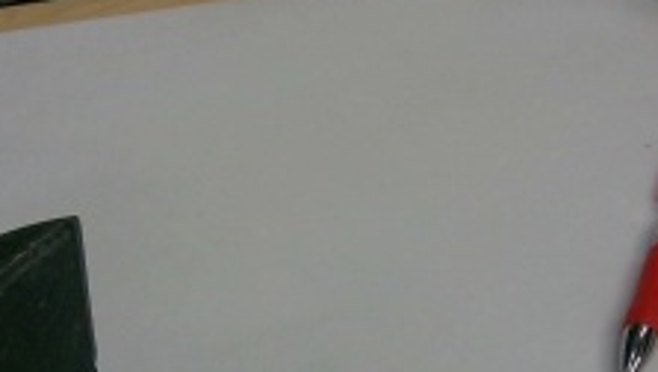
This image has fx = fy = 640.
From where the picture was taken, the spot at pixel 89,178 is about 26.1 centimeters away.
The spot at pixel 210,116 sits 29.5 centimeters from the camera.
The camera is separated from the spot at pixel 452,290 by 20.6 centimeters.
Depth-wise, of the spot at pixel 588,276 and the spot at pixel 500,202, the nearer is the spot at pixel 588,276.
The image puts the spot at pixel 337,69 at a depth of 32.7 centimeters.
